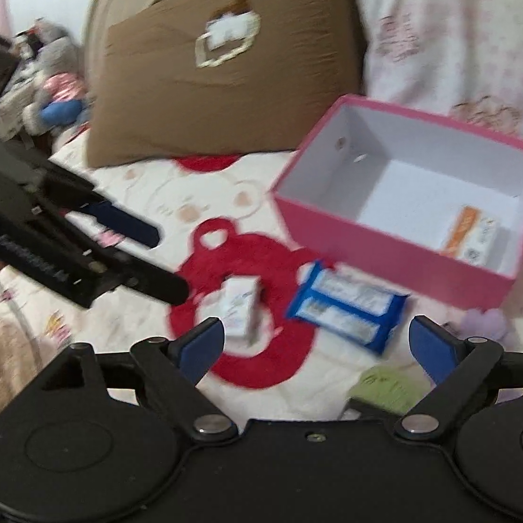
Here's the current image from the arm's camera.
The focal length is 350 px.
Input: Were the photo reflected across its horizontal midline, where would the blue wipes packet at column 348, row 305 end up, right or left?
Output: right
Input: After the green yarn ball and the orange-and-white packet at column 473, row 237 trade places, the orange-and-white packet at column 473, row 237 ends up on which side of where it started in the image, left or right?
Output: left
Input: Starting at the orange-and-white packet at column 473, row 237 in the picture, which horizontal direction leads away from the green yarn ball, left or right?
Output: right
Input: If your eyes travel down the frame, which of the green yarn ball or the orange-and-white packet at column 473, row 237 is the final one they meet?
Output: the green yarn ball
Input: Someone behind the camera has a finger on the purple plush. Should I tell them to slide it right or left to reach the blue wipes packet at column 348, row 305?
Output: left
